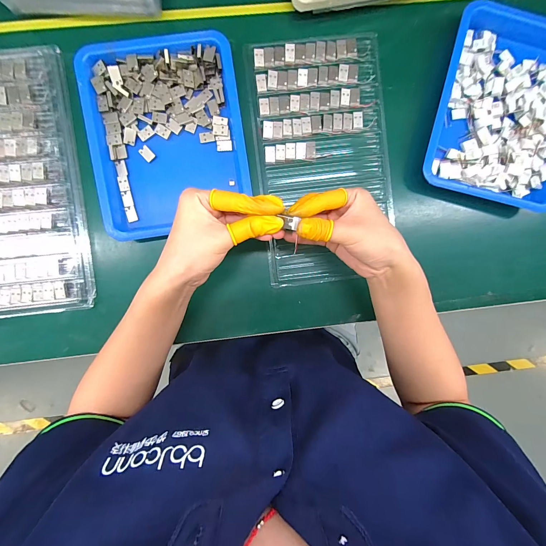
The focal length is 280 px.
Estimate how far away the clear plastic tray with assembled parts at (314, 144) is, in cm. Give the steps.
Edge pixels: (310, 38), (334, 280)
Actual size ≈ 30.2 cm
Size in pixels = sqrt((334 - 310)^2 + (280 - 38)^2) = 243 px
Distance = focal length * actual size / size in pixels = 280 * 30.2 / 243 = 34.8 cm
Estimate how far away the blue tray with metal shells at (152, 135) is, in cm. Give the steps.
Edge pixels: (135, 39), (165, 236)
Actual size ≈ 23.1 cm
Size in pixels = sqrt((165 - 135)^2 + (236 - 39)^2) = 199 px
Distance = focal length * actual size / size in pixels = 280 * 23.1 / 199 = 32.5 cm
